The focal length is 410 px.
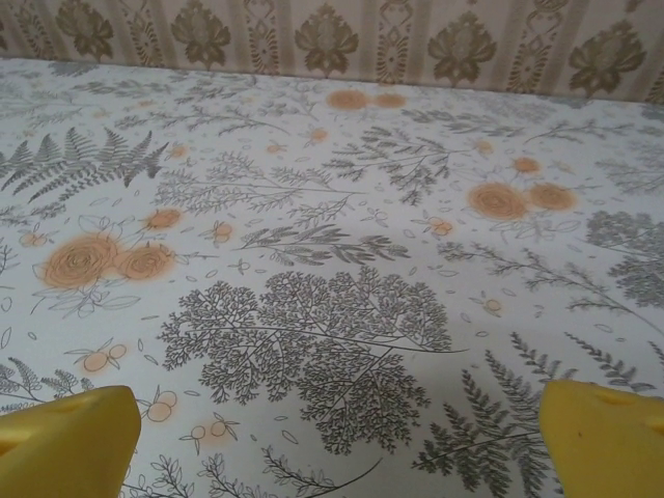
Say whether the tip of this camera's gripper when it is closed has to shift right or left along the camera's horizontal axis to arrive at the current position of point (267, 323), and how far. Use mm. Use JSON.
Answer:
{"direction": "left", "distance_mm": 39}

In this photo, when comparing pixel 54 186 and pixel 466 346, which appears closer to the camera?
pixel 466 346

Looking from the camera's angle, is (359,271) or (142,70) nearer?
(359,271)

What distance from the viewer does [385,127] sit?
359 millimetres

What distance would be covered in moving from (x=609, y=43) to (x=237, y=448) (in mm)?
475

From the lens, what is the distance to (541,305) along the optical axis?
0.231 meters

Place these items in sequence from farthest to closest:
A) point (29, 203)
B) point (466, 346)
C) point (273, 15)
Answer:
point (273, 15) > point (29, 203) > point (466, 346)

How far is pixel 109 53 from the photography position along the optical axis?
0.482 metres

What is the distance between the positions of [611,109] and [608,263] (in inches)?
8.34

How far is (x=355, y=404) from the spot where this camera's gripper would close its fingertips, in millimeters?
107

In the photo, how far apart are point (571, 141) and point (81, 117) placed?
440 millimetres

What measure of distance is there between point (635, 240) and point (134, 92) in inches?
17.70

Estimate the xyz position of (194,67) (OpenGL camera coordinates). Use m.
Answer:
(-0.167, 0.214, -0.477)

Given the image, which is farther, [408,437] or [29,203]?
[29,203]

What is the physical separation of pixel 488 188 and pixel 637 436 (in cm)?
25.7

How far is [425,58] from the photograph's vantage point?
42.9 cm

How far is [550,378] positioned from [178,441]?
0.181 metres

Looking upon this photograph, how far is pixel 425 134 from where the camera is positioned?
35.1 centimetres

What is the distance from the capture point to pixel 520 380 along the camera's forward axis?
0.201 meters

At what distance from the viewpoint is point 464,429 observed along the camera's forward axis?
0.185 m

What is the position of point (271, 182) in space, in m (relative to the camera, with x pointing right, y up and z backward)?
(-0.048, 0.050, -0.306)

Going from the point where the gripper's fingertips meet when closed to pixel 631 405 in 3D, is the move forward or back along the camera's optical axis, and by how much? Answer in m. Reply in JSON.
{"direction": "back", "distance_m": 0.018}

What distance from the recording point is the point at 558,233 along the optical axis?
270 mm

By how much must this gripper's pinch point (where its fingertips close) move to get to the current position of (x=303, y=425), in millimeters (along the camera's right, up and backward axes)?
(-16, -46, -93)

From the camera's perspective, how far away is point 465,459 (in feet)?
0.578

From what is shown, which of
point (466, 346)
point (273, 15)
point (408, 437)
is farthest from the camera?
point (273, 15)

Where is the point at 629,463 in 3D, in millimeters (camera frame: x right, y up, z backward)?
(50, -36, -68)
